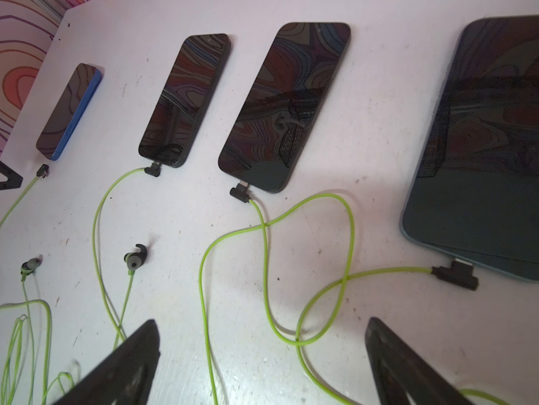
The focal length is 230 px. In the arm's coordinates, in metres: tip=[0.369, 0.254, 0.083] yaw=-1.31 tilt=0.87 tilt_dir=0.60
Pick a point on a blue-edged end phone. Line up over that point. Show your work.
Blue-edged end phone: at (85, 80)
Going straight down, the gripper lands at: (300, 315)
Gap right in the image ≈ -0.322 m
Gap up in the image ≈ 0.295 m
Image right, in the arm's axes = (cos(yaw), sin(yaw)) = (cos(-1.31), sin(-1.31)) = (0.258, -0.966)
Image up, in the arm's axes = (-sin(yaw), cos(yaw)) = (0.966, 0.258)
Move = gap right * image right + gap up * image up = -0.322 * (0.258, -0.966) + 0.295 * (0.966, 0.258) = (0.202, 0.387) m
Goal = tip + move = (0.369, 0.254) + (0.202, 0.387) = (0.571, 0.641) m
Length of the move = sqrt(0.202^2 + 0.387^2) = 0.437 m
Lined up before moving (within 0.02 m)? 0.437 >= 0.02, so no
